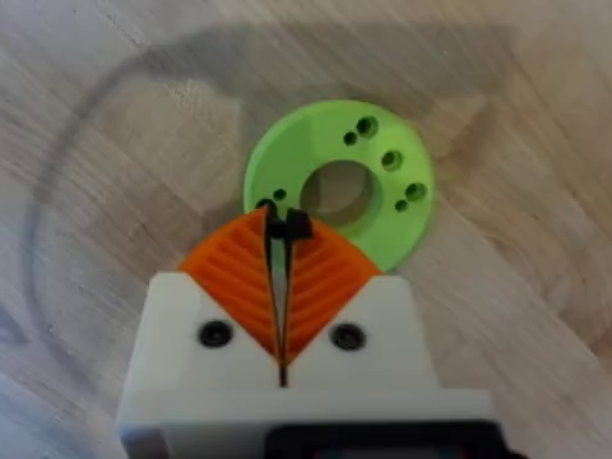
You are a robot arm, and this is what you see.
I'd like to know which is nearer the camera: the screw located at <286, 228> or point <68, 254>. the screw located at <286, 228>
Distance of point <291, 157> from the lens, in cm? 20.5 cm
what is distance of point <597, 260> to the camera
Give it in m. 0.262 m
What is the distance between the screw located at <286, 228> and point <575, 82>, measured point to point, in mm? 161 mm
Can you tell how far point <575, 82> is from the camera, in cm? 23.3 cm
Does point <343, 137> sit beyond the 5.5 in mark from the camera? yes
